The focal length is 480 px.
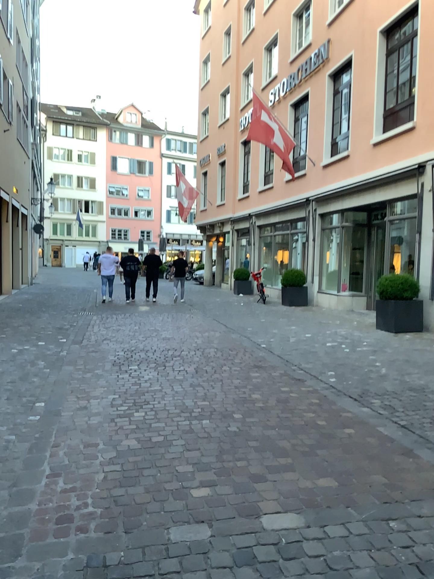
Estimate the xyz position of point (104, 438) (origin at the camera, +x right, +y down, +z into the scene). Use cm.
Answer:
(-80, 112, 345)

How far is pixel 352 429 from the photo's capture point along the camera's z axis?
12.2 ft

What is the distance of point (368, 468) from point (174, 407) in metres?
1.79

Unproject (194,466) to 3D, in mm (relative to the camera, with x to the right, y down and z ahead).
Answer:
(-135, 1134, 2988)

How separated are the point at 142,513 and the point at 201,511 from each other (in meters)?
0.30

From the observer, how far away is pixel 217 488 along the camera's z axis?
2693mm

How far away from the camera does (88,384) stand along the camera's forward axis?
194 inches

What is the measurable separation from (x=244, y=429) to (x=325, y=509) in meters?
1.21

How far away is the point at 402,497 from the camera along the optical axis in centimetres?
263

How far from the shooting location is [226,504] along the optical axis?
252 cm

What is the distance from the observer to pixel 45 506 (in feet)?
8.34

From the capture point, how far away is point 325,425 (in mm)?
3805

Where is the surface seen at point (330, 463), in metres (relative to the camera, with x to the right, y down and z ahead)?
(0.72, 1.14, 3.05)

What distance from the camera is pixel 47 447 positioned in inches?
131

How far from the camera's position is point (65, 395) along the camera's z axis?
14.9 feet
